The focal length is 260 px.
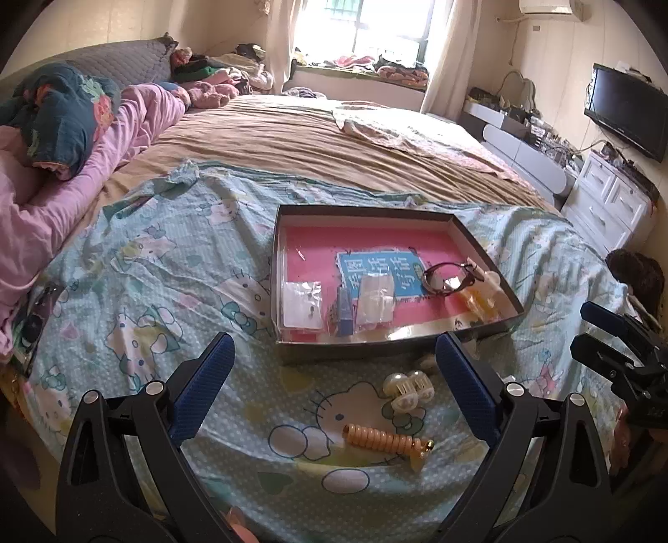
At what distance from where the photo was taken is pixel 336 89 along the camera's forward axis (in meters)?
2.283

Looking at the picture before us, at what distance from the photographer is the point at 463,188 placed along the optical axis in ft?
2.011

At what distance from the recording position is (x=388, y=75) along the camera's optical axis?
215.9 centimetres

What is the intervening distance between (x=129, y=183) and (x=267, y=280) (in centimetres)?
49.4

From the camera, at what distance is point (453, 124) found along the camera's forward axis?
56.98 inches

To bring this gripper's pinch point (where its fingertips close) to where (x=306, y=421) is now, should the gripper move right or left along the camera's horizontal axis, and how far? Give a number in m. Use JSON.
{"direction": "left", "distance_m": 0.022}

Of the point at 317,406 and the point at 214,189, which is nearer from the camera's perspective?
the point at 317,406

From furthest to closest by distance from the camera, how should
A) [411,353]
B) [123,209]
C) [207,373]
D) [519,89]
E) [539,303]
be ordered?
1. [519,89]
2. [123,209]
3. [539,303]
4. [411,353]
5. [207,373]

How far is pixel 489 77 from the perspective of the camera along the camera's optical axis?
6.178 ft

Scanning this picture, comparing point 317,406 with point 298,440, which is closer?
point 298,440

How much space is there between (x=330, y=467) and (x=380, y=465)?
4.2 centimetres

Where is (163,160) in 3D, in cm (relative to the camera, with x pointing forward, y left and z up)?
(56.1, 47.8, 29.9)

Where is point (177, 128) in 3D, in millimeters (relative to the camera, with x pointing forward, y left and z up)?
(802, 640, 569)

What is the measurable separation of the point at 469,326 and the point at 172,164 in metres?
0.728

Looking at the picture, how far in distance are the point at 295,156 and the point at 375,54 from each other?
9.627ft

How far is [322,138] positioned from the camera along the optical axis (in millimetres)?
749

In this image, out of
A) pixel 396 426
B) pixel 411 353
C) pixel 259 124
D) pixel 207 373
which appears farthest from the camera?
pixel 259 124

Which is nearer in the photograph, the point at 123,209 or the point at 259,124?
the point at 123,209

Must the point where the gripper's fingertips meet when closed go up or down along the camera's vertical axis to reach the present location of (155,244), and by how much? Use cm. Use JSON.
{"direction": "up", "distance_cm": 6.7}

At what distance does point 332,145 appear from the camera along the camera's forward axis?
2.349 ft

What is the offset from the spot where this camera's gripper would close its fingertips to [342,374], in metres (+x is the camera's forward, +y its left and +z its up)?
(0.094, -0.009, -0.065)

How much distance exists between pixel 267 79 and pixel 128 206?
210.7 cm

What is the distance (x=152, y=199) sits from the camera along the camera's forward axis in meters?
0.399

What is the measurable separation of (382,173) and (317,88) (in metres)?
2.380

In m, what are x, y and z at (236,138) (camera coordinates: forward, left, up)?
(0.689, 0.302, 0.398)

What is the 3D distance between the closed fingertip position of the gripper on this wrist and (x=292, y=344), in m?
0.084

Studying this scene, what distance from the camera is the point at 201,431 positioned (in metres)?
0.159
